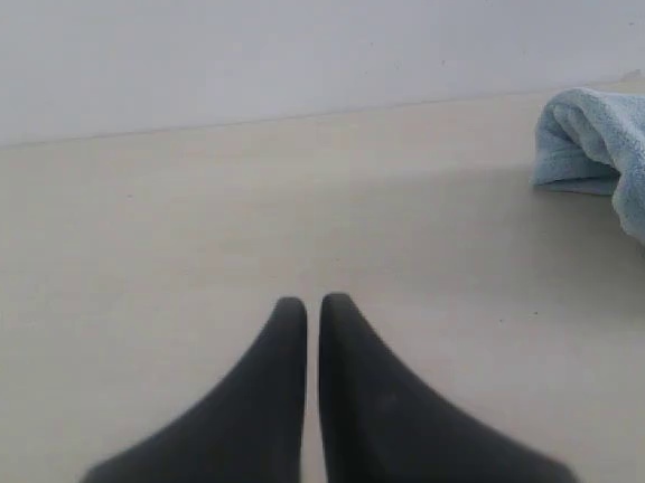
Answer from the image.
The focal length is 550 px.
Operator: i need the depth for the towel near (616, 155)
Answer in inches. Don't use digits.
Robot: Fifteen inches
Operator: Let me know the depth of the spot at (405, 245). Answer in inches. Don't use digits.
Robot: Seventeen inches
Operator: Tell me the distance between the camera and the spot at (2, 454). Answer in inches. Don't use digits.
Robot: Thirteen inches
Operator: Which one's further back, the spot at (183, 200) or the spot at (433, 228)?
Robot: The spot at (183, 200)
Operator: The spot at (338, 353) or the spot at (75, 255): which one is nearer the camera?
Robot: The spot at (338, 353)
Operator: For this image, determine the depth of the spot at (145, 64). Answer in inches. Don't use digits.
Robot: Twenty-five inches
